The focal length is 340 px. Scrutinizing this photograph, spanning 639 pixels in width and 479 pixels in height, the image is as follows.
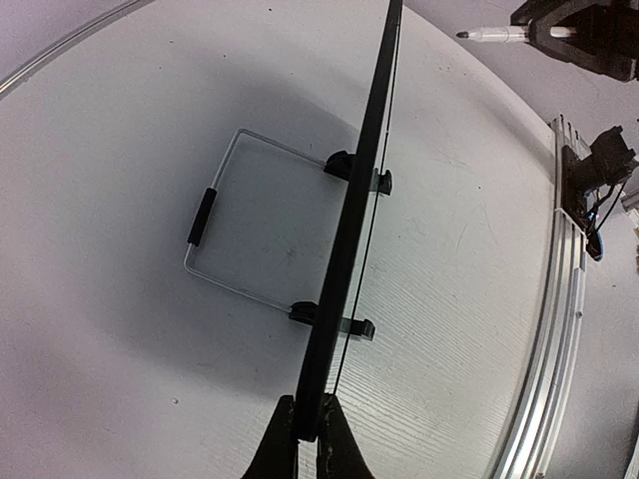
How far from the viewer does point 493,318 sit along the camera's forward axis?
354 mm

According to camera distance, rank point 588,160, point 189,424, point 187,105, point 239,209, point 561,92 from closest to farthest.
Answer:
point 189,424
point 239,209
point 187,105
point 588,160
point 561,92

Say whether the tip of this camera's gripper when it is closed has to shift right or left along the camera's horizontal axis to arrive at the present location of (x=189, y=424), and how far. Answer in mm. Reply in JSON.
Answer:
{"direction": "left", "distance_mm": 96}

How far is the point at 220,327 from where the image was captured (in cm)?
26.3

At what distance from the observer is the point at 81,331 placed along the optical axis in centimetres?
22.4

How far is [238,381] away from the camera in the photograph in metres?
0.251

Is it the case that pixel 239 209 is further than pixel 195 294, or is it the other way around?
pixel 239 209

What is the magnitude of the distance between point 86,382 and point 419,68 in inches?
23.61

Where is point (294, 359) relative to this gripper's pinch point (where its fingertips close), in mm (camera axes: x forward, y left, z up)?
(178, 15, -54)

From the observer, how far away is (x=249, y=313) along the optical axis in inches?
10.81

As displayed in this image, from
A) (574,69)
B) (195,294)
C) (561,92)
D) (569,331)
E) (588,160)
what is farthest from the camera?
(561,92)

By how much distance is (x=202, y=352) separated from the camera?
25.1 centimetres

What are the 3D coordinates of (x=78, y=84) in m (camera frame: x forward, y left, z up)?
(0.302, 0.267, 0.171)

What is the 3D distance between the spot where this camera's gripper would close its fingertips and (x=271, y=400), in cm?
18.3

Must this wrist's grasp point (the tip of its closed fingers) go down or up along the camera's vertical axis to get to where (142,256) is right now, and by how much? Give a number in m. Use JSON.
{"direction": "up", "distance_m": 0.032}

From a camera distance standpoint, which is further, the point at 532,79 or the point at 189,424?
the point at 532,79

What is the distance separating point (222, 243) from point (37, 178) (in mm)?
201

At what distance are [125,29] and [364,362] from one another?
0.494 meters

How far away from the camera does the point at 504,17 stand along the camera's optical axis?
509mm

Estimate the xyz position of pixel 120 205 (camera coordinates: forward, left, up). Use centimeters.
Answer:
(27.3, 17.1, 2.5)

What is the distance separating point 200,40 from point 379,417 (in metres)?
0.477

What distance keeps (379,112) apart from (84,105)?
34.6 cm

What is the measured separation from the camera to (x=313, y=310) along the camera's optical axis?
0.937 feet

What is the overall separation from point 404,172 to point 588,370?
0.422 m

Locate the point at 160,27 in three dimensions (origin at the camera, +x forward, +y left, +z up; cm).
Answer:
(36.8, 20.2, 27.6)

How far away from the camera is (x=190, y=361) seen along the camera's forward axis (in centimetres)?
24.5

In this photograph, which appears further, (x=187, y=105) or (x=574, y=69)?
(x=574, y=69)
